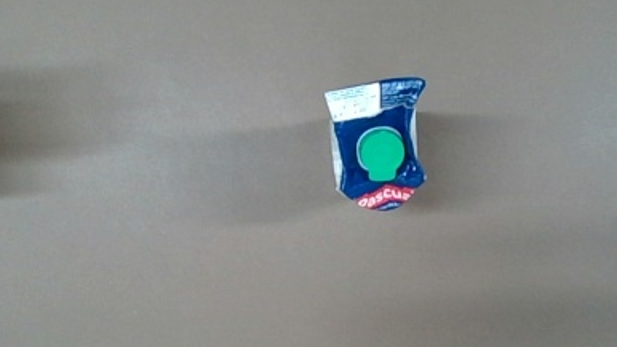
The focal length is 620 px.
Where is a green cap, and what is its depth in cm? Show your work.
Location: (379, 146)
Opposite edges: (381, 127), (381, 181)
Size in pixels = 181 − 127 = 54 px
Real size ≈ 3.6 cm
Depth = focal length × real size / size in pixels = 620 × 3.6 / 54 = 41.3 cm
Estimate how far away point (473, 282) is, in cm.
60.9
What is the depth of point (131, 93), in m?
0.60
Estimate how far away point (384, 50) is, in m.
0.60
